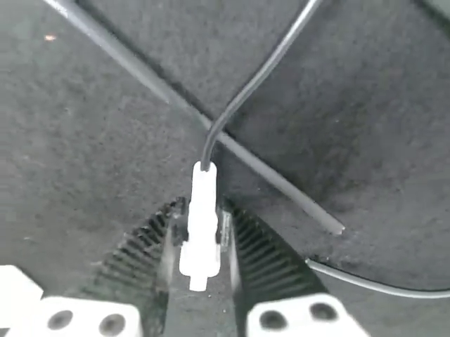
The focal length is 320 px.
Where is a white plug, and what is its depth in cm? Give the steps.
Pixel: (200, 235)
Endpoints: (199, 291), (202, 171)
Span in the image = √((202 − 199)² + (291 − 171)²) = 120 px
Physical span ≈ 4.8 cm
Depth = focal length × physical span / span in the image = 320 × 4.8 / 120 = 12.8 cm
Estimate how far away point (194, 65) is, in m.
0.102
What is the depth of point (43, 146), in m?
0.124
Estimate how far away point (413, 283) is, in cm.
16.4
